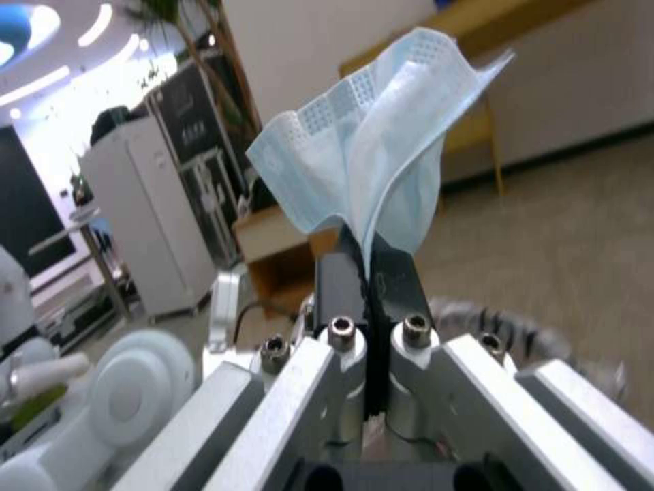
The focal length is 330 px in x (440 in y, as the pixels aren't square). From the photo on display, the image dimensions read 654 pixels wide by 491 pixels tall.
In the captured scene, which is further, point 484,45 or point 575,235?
point 484,45

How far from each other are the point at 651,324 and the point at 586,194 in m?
0.649

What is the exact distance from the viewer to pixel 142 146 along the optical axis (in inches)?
82.30

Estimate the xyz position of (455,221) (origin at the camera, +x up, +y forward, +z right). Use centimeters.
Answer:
(8.8, 165.3, 64.1)

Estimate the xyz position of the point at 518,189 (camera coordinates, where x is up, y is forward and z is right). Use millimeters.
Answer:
(201, 1609, 935)

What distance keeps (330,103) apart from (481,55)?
2.033m

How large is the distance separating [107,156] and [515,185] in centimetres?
237.9

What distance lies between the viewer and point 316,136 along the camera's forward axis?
13.1 centimetres

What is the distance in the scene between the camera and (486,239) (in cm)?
141.5

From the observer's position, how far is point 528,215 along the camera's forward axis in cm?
141.4

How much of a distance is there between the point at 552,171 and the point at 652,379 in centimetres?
106.5

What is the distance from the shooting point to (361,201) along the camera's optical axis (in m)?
0.121

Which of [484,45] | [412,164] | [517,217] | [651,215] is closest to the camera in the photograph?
[412,164]

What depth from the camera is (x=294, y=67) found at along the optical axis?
88.16 inches

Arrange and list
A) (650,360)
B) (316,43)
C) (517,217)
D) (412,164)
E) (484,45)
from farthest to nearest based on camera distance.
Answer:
(316,43) → (484,45) → (517,217) → (650,360) → (412,164)

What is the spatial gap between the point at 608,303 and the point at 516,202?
0.671 m

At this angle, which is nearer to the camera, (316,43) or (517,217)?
(517,217)

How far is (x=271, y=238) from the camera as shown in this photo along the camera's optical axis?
1.613 m

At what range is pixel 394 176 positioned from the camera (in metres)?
0.117

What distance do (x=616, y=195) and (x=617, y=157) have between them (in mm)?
295

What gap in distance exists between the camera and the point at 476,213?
1616 millimetres

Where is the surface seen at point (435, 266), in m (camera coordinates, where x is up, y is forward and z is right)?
(-0.070, 1.434, 0.470)

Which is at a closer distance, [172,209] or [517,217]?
[517,217]
